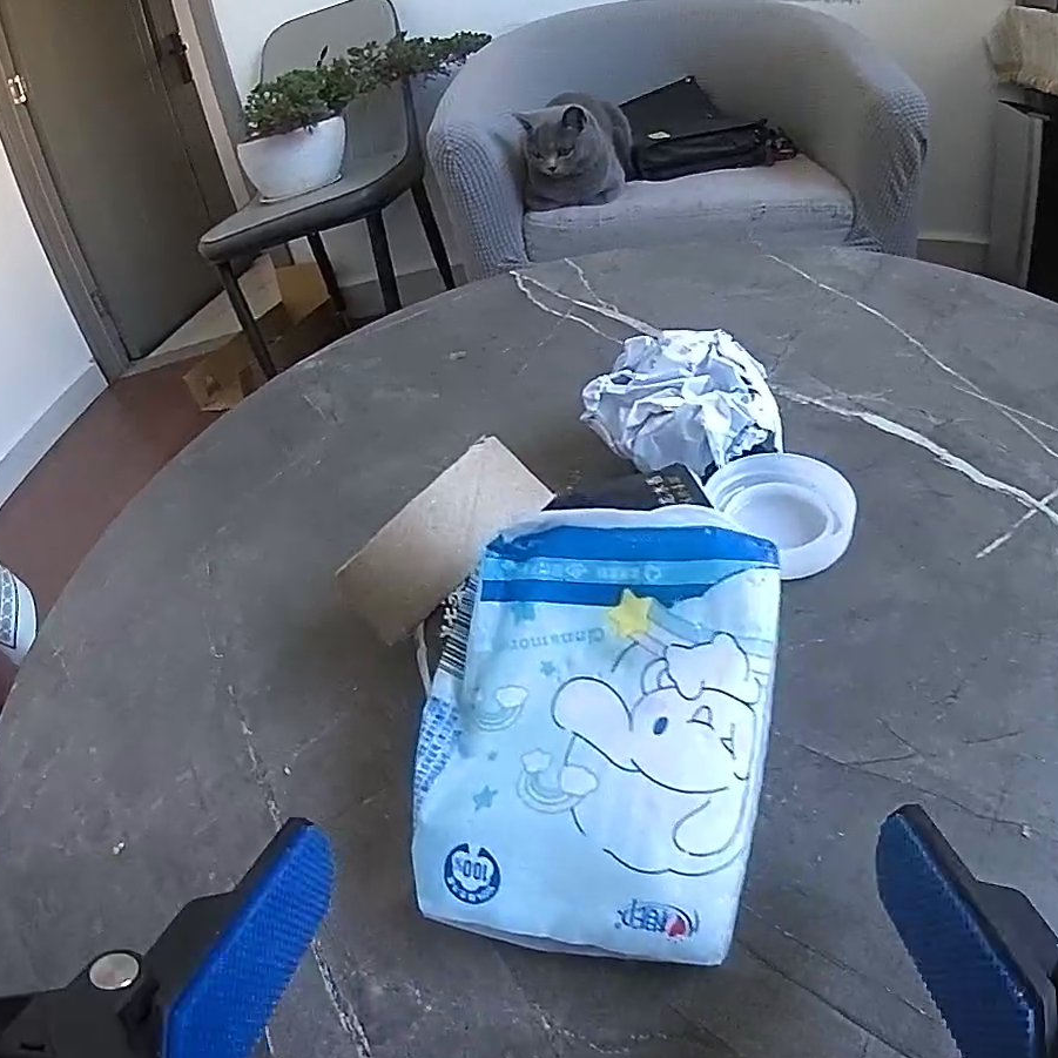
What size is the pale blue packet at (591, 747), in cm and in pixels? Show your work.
Real size ≈ 7.6 cm
Edges: (570, 950), (616, 511)
Apparent size = sqrt((616 - 570)^2 + (950 - 511)^2) = 441 px
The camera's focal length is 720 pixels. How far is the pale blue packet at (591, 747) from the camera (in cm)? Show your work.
Distance from the camera = focal length * real size / apparent size = 720 * 7.6 / 441 = 12.4 cm
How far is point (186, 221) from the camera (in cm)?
202.2
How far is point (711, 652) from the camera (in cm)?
11.5
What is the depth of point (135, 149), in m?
1.702
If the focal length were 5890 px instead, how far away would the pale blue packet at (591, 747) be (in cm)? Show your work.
Distance from the camera = focal length * real size / apparent size = 5890 * 7.6 / 441 = 101.5 cm
